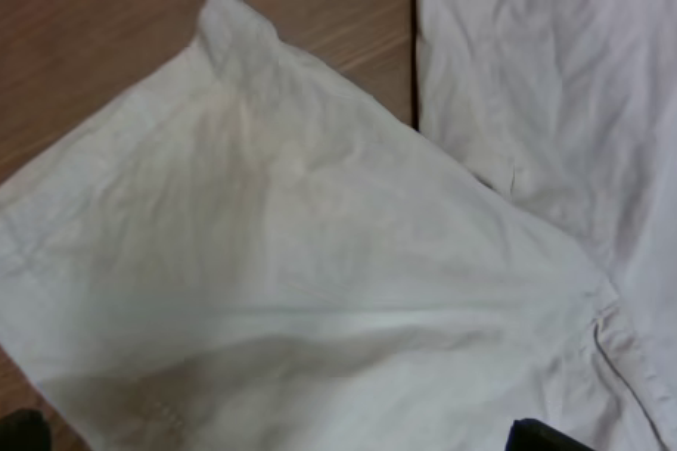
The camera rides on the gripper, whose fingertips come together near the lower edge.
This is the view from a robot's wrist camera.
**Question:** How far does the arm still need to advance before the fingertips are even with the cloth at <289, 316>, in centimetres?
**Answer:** approx. 19.7 centimetres

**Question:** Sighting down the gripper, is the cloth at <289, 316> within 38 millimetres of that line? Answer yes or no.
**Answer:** no

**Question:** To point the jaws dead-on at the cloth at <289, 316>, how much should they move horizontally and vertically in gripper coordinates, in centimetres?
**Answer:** right 0.7 centimetres; down 9.5 centimetres

